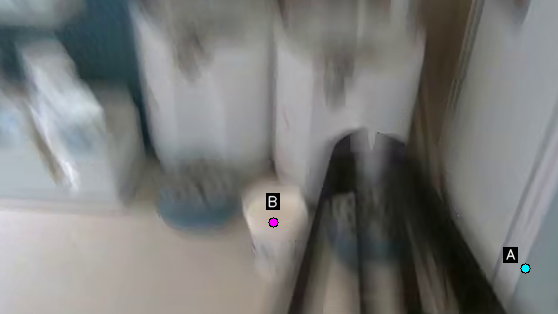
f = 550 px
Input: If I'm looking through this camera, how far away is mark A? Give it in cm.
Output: That's 54.3 cm.
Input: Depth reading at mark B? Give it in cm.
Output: 66.0 cm.
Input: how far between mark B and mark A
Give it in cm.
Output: Best guess: 28.5 cm.
